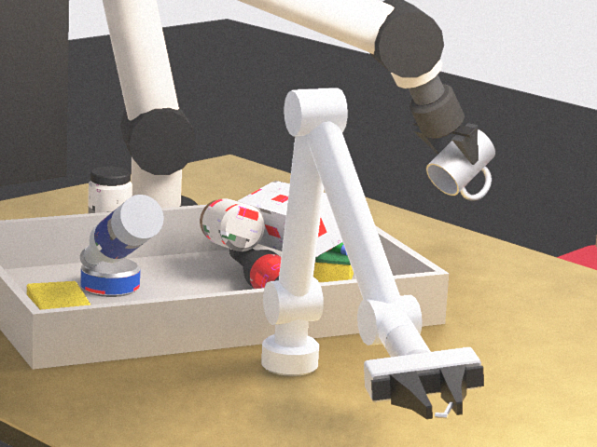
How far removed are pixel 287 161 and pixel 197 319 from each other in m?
4.178

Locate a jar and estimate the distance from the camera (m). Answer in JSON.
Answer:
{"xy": [232, 224], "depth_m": 2.733}

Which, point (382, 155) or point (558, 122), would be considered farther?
point (558, 122)

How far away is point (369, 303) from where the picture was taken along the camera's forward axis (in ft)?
7.518

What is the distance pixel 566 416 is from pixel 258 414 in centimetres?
38.6

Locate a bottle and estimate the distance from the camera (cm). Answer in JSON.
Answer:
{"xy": [123, 231], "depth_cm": 248.9}

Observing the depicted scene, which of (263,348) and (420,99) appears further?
(420,99)

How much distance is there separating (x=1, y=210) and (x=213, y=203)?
45.1cm

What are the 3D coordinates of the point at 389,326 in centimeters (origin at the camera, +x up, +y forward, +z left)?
(-12.3, 225.2, -10.9)

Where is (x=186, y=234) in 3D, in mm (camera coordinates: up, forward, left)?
(-16, 2884, 172)

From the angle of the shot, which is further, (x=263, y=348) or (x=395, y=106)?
(x=395, y=106)

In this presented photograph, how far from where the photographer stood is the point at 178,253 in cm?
288.9

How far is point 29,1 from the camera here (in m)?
2.827

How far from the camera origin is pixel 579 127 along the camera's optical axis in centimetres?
736.7

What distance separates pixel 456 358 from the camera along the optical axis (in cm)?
214.9

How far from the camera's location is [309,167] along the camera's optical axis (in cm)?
234.1

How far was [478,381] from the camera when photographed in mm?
2141

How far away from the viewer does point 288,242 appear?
239.2 cm

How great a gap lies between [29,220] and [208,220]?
26.4 cm
